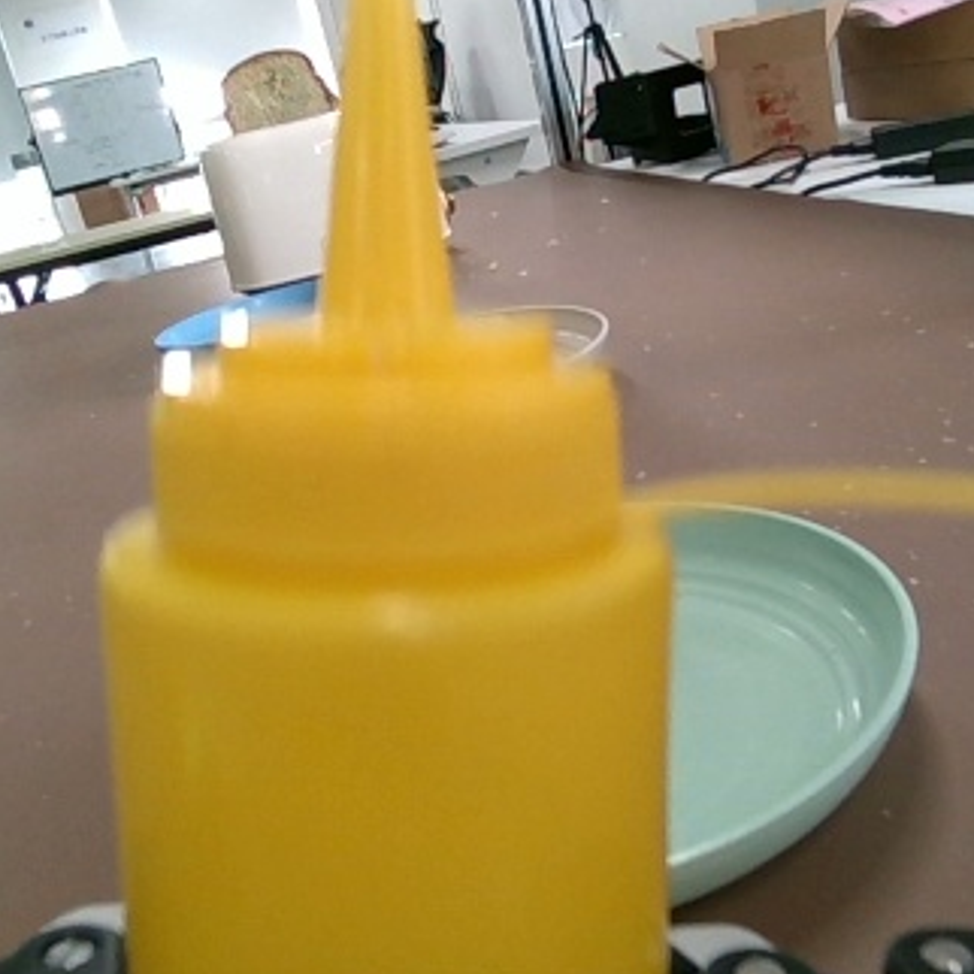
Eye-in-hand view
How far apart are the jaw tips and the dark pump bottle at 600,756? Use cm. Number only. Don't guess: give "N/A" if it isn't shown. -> N/A
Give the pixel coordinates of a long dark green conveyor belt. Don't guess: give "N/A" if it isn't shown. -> N/A
